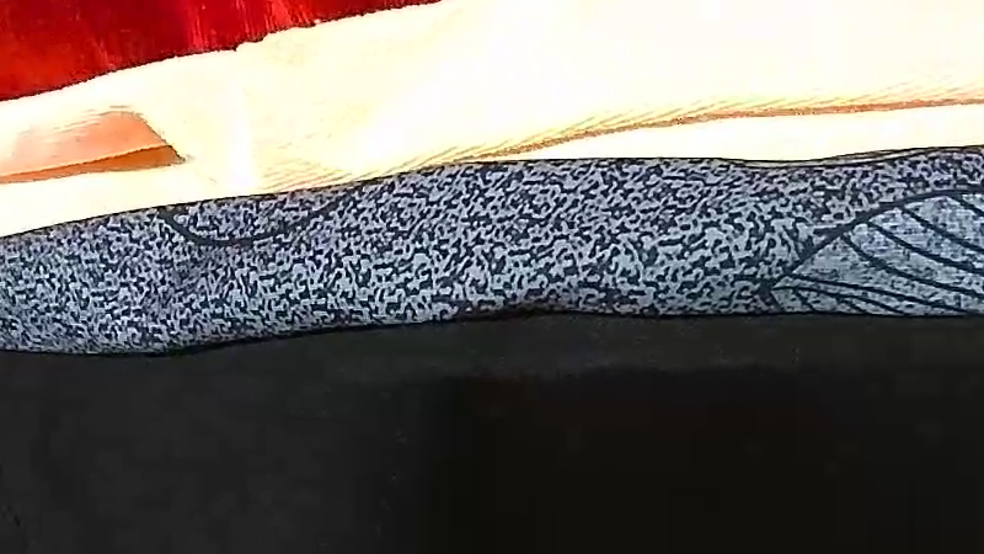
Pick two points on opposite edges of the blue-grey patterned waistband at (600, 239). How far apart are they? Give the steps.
True size ≈ 2.9 cm
Edge pixels: (598, 162), (602, 312)
Size in pixels = √((602 − 598)² + (312 − 162)²) = 150 px
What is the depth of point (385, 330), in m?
0.15
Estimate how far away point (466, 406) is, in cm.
14.3
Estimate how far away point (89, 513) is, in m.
0.16
